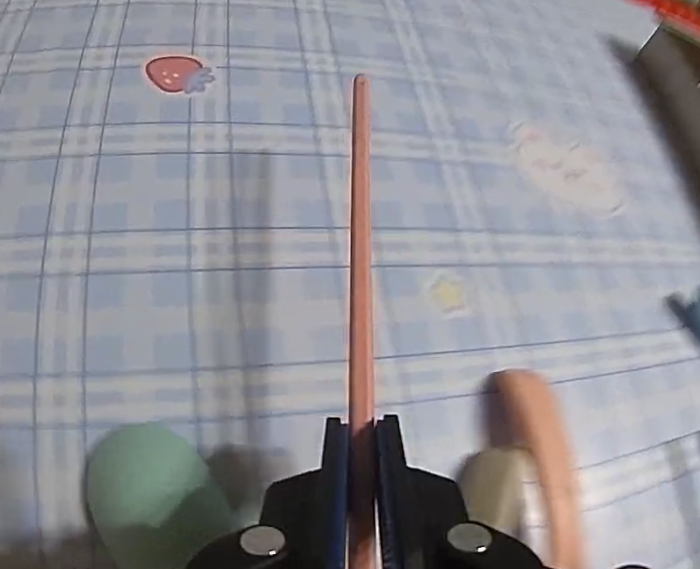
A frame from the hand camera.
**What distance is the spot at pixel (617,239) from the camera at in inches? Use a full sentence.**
The distance between the lens and the spot at pixel (617,239) is 9.5 inches.

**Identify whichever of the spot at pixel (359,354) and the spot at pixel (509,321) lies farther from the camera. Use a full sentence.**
Between the spot at pixel (359,354) and the spot at pixel (509,321), the one lying at greater depth is the spot at pixel (509,321).

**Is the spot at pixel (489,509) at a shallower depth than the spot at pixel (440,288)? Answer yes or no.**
yes

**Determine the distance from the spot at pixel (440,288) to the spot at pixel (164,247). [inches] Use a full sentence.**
distance from the spot at pixel (440,288) to the spot at pixel (164,247) is roughly 3.9 inches

